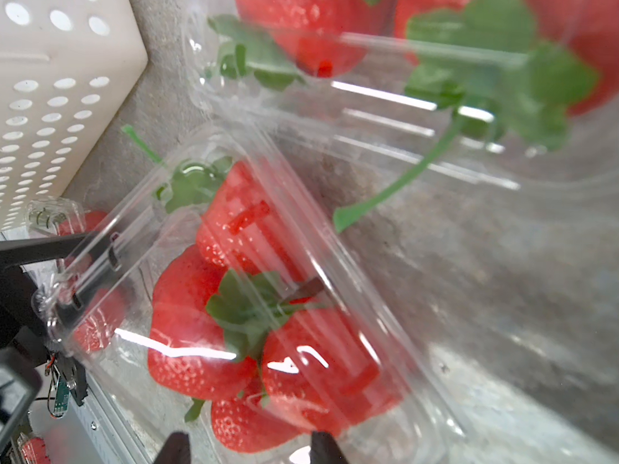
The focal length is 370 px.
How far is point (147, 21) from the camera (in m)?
0.174
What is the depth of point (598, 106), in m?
0.072
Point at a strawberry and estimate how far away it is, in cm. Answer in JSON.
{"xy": [238, 421], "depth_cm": 11.7}
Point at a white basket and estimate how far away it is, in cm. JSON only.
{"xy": [1, 10], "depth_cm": 13.6}
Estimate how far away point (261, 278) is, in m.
0.107
